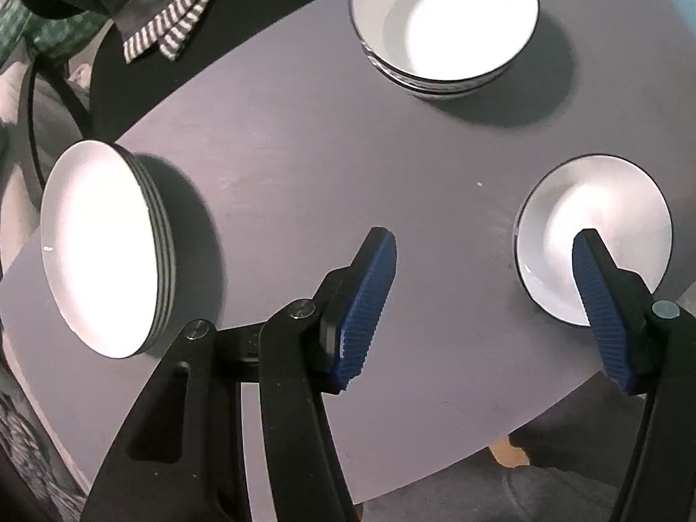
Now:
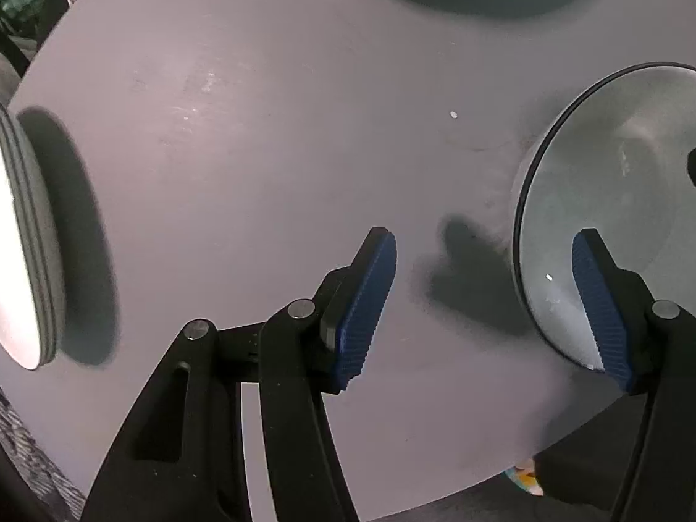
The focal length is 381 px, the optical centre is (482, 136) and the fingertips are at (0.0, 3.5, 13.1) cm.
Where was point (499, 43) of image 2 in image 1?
[505, 141]
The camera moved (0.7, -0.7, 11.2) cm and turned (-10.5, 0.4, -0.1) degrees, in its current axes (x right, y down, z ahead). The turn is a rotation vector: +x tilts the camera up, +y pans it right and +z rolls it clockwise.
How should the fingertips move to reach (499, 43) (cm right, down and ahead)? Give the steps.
Match in image 1: (505, 141)
Lens distortion: too large to triangulate
Depth by eye ≈ 16.0 cm
Right of the camera = (x − centre x) × depth ÷ focal length = (499 − 482) × 16.0 ÷ 381 = 0.7 cm
Down from the camera = (y − centre y) × depth ÷ focal length = (43 − 136) × 16.0 ÷ 381 = -3.9 cm
From the fingertips = (right, down, depth) − fingertips = (0.7, -3.9, 16.0) − (0.0, 3.5, 13.1) = (0.7, -7.4, 2.9) cm
Is that point where the fingertips would close? no
